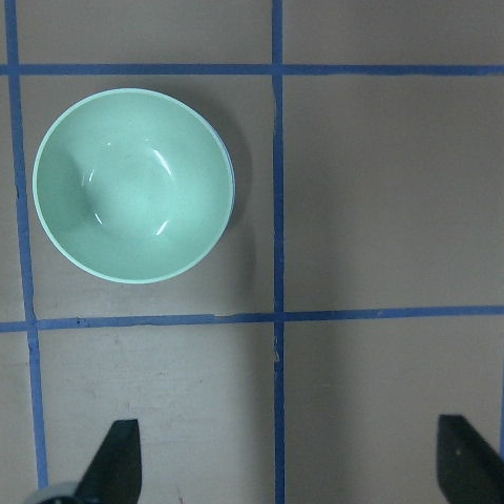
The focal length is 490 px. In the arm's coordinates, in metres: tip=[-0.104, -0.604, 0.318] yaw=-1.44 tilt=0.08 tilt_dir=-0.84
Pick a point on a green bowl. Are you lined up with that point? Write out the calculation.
Green bowl: pixel (133, 183)
Spot straight below the gripper: (242, 290)
Gap right in the image ≈ -0.098 m
Gap up in the image ≈ 0.106 m
Image right, in the arm's axes = (cos(yaw), sin(yaw)) = (cos(-1.44), sin(-1.44)) = (0.130, -0.991)
Image up, in the arm's axes = (-sin(yaw), cos(yaw)) = (0.991, 0.130)
Move = gap right · image right + gap up · image up = -0.098 · (0.130, -0.991) + 0.106 · (0.991, 0.130) = (0.092, 0.111) m
Goal = tip + move = (-0.104, -0.604) + (0.092, 0.111) = (-0.012, -0.493) m
Length of the move = √(0.092² + 0.111²) = 0.144 m
Lined up (within 0.02 m)? 0.144 ≥ 0.02, so no
